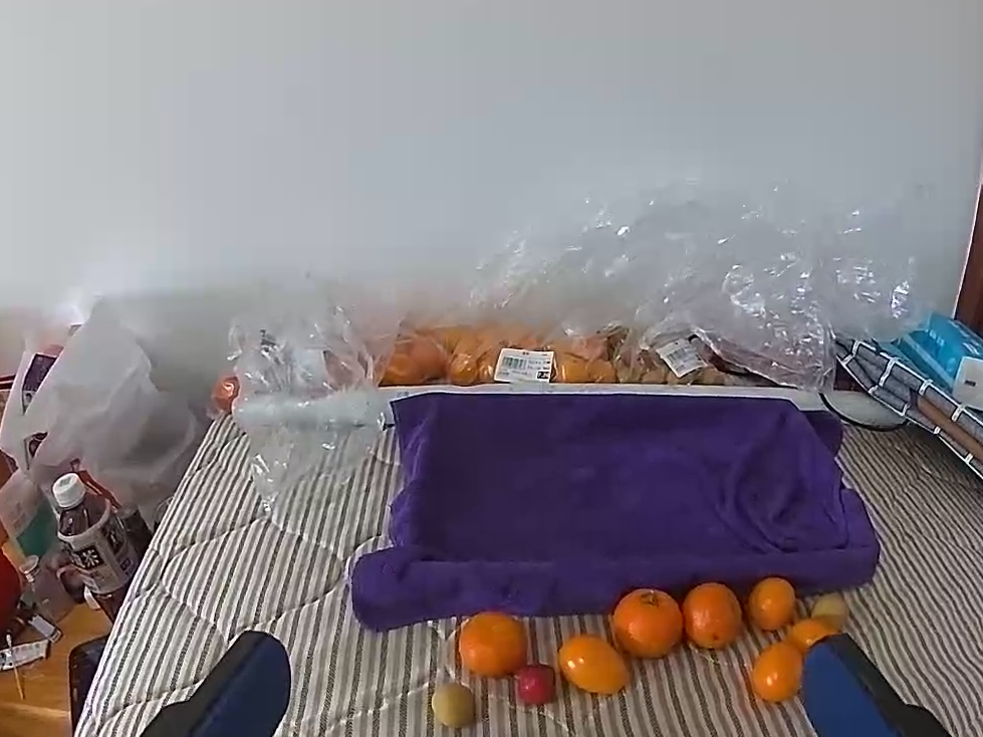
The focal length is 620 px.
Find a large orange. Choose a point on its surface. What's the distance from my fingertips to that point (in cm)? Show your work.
Where the fingertips would meet: pixel (547, 622), depth ≈ 13.1 cm
Large orange: pixel (649, 628), depth ≈ 35.1 cm
Ahead = object depth - fingertip depth = 35.1 - 13.1 = 22.0 cm
Right of the fingertips ≈ 6.0 cm
Down from the fingertips ≈ 6.3 cm
Distance = √(ahead² + right² + down²) = √(22.0² + 6.0² + 6.3²) = 23.7 cm
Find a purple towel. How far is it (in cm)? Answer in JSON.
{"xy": [532, 506], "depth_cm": 46.9}
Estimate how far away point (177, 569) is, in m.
0.41
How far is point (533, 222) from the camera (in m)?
0.62
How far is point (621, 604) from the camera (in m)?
0.37
